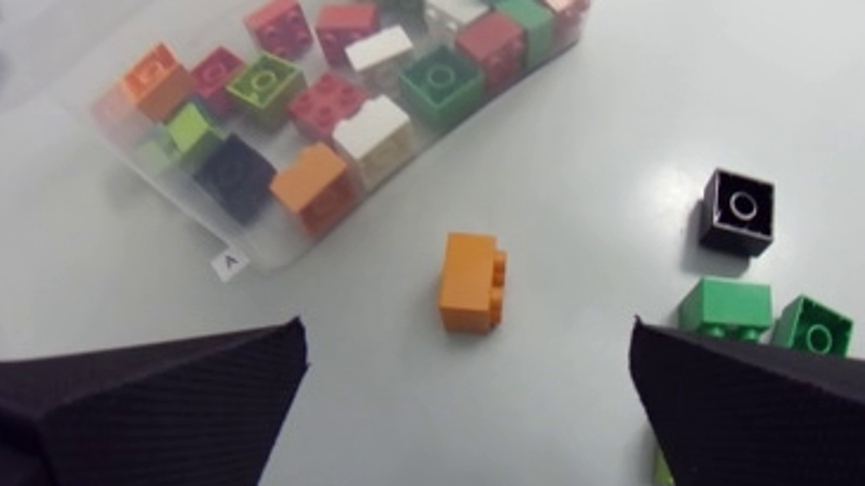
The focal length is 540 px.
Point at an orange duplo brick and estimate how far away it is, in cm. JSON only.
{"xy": [311, 186], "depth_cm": 21.5}
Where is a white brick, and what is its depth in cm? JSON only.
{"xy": [375, 133], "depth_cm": 22.4}
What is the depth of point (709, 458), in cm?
7.3
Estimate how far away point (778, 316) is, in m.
0.215
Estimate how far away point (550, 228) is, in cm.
24.5
